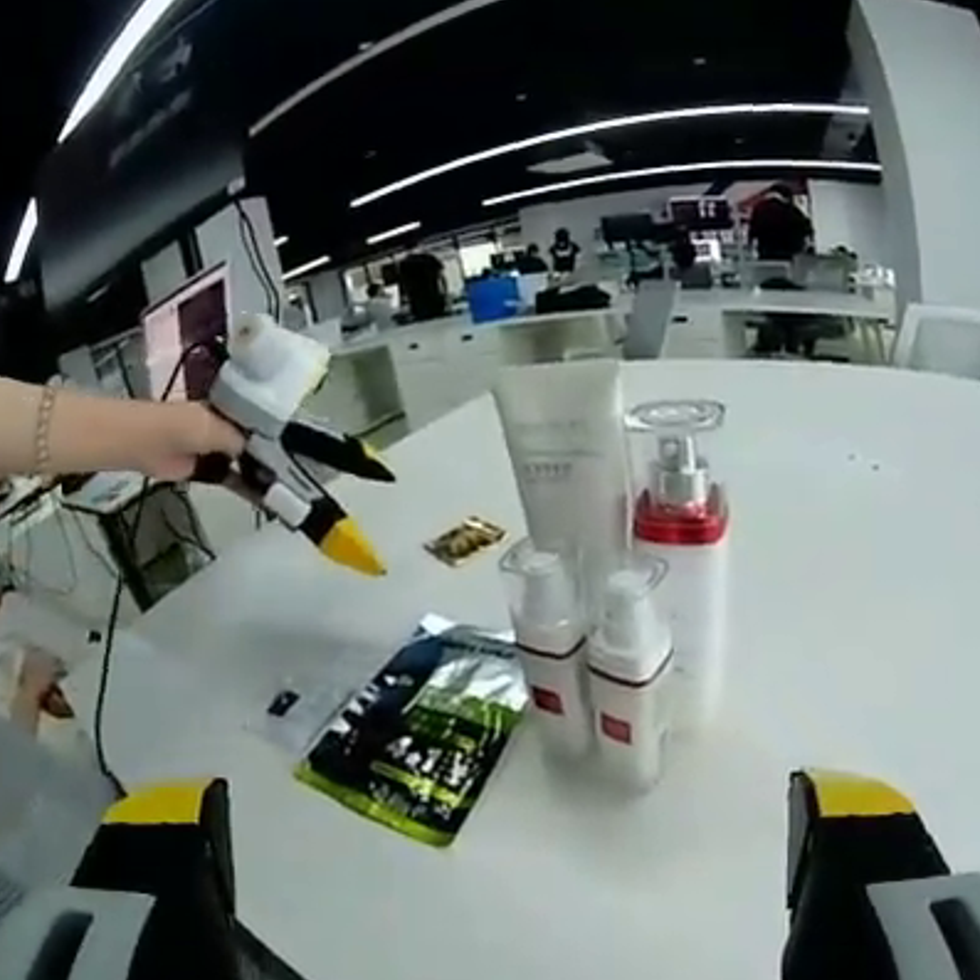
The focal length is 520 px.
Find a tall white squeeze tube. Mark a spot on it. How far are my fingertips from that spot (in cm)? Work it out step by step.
Where the fingertips would meet: pixel (552, 765), depth ≈ 12.8 cm
Tall white squeeze tube: pixel (561, 413), depth ≈ 21.0 cm
Ahead = object depth − fingertip depth = 21.0 − 12.8 = 8.2 cm
Right of the fingertips ≈ 1.0 cm
Down from the fingertips ≈ -11.3 cm
Total distance = √(ahead² + right² + down²) = √(8.2² + 1.0² + (-11.3)²) = 14.0 cm
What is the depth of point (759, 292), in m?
2.538
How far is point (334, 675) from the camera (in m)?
0.356
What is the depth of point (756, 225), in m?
3.338
